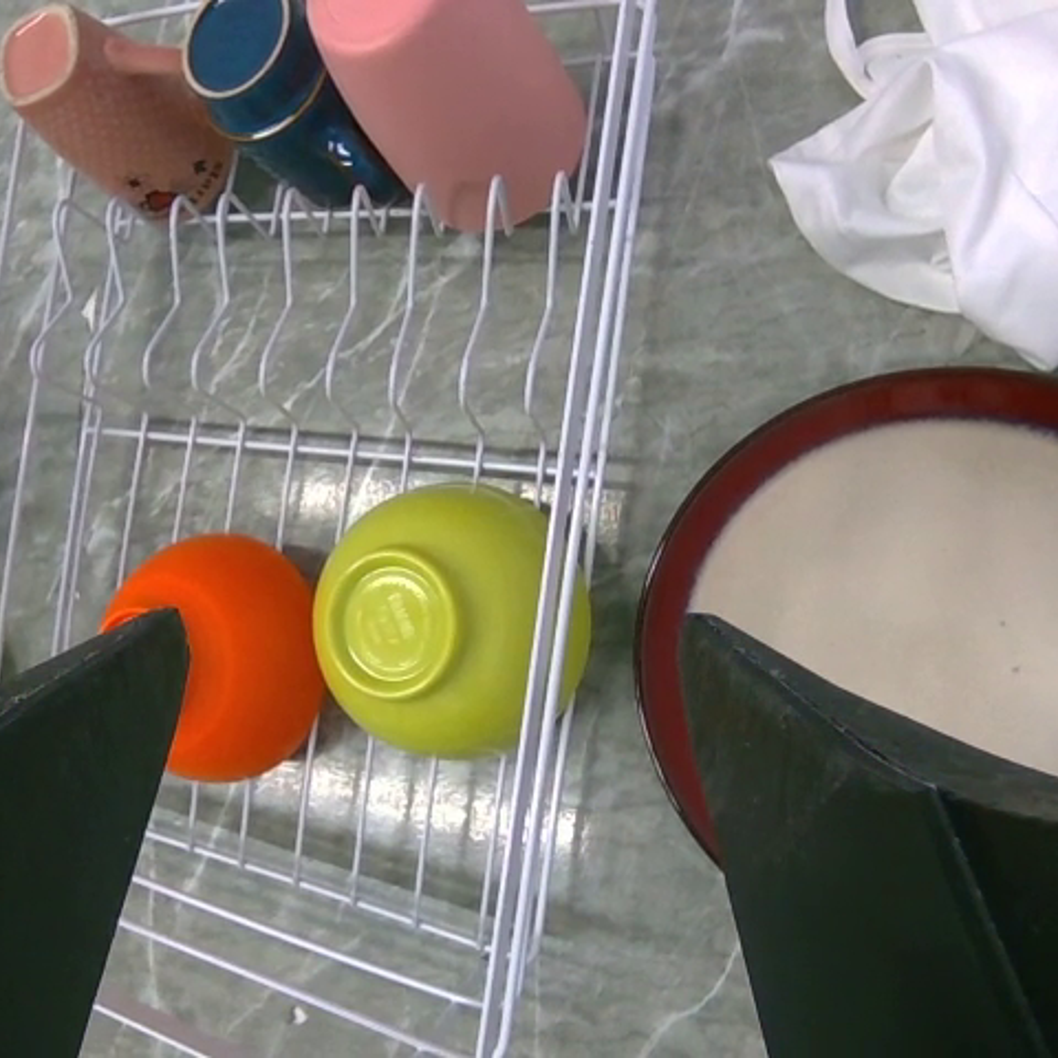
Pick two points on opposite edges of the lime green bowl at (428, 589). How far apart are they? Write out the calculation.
True span ~ 9.8 cm
Opposite edges: (406, 748), (442, 486)
Apparent span = sqrt((442 - 406)**2 + (748 - 486)**2) = 264 px
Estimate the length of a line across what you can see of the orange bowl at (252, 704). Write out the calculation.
True span ~ 10.3 cm
Opposite edges: (176, 546), (278, 761)
Apparent span = sqrt((278 - 176)**2 + (761 - 546)**2) = 238 px
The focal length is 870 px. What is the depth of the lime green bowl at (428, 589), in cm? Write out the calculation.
Depth = focal length * true span / apparent span = 870 * 9.8 / 264 = 32.3 cm
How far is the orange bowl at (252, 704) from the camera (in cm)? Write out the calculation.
Depth = focal length * true span / apparent span = 870 * 10.3 / 238 = 37.7 cm
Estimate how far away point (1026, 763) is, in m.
0.283
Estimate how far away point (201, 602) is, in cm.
35.2
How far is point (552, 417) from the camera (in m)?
0.372
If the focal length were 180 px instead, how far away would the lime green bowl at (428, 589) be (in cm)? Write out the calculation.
Depth = focal length * true span / apparent span = 180 * 9.8 / 264 = 6.7 cm
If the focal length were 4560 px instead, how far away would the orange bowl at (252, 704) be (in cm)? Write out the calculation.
Depth = focal length * true span / apparent span = 4560 * 10.3 / 238 = 197.3 cm
